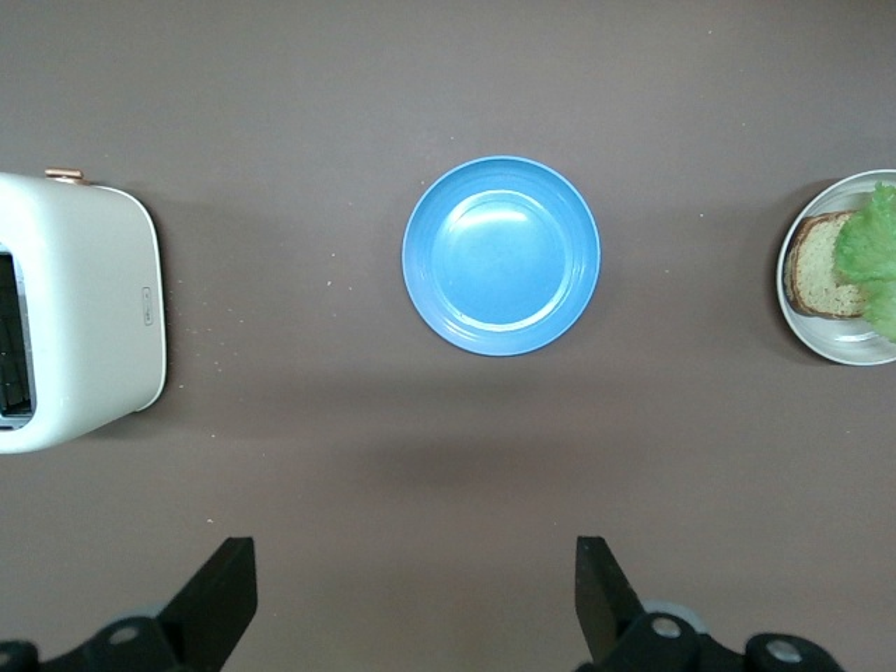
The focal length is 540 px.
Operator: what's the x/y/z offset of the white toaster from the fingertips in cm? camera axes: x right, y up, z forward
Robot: [-29.3, 8.1, 27.6]
